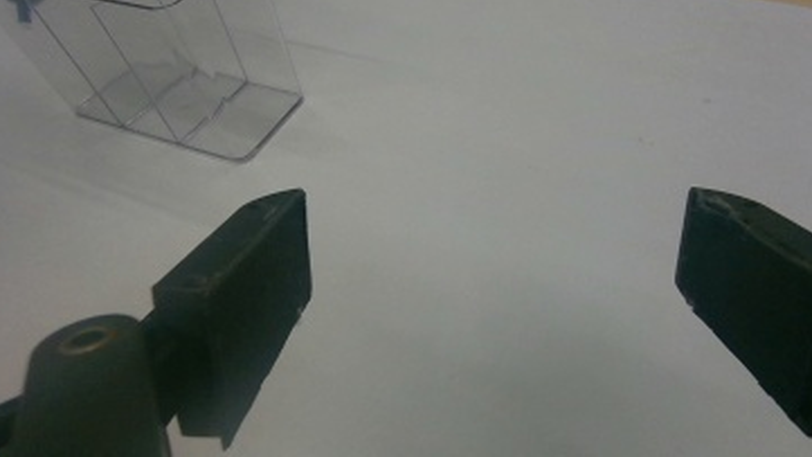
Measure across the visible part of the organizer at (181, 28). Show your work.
Real size ≈ 13.0 cm
Edge pixels: (14, 38), (282, 38)
Size in pixels = 282 - 14 = 268 px
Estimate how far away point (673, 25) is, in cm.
30.8
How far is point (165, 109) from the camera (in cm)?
24.1
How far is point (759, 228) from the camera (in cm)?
7.8
